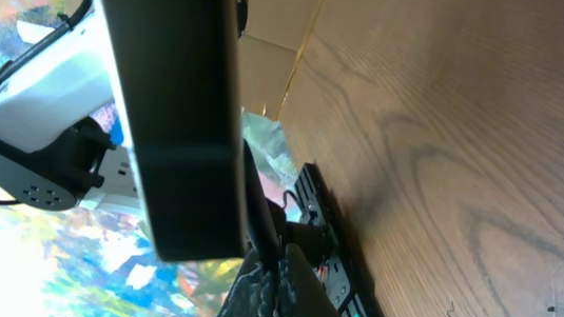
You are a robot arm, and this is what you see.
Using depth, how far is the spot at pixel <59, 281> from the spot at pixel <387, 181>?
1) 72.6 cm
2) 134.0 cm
2)
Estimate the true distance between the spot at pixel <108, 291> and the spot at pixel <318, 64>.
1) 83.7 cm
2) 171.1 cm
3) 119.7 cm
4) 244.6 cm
3)
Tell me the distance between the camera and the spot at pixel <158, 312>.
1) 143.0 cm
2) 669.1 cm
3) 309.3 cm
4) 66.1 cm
1)
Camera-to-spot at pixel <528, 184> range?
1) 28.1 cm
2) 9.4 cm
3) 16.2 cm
1)
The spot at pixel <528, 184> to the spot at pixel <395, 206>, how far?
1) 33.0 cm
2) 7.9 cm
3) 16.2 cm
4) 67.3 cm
3)
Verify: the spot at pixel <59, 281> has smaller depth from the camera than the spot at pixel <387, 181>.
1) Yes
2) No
2)
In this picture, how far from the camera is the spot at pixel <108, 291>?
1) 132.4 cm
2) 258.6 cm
1)
